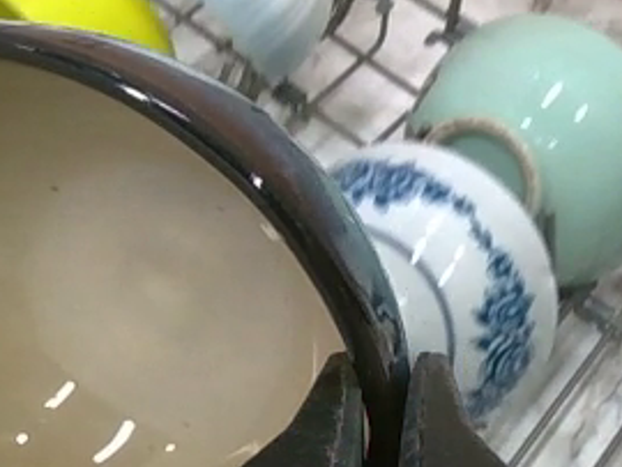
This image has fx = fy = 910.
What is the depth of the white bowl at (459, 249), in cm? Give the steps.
Actual size: about 10.2 cm
Edge pixels: (410, 144), (520, 398)
Size in the image = sqrt((520 - 410)^2 + (398 - 144)^2) = 277 px
Depth = focal length * actual size / size in the image = 910 * 10.2 / 277 = 33.5 cm
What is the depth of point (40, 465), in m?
0.172
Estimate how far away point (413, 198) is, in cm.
31.4
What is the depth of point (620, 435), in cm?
41.8
